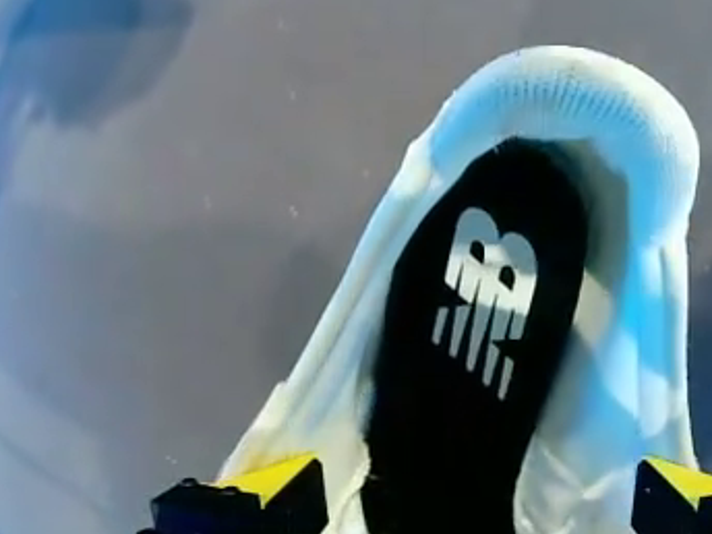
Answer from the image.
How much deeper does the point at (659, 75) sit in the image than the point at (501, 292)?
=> 2.5 cm more distance.
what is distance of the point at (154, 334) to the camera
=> The depth is 20.3 cm.
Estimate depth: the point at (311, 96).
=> 18.6 cm from the camera.
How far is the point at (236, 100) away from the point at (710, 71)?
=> About 23.2 cm, straight-line.
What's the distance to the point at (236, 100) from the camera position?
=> The camera is 19.3 cm from the point at (236, 100).
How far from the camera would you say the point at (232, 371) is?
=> Maybe 19.4 cm.
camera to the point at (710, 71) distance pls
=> Roughly 14.7 cm.
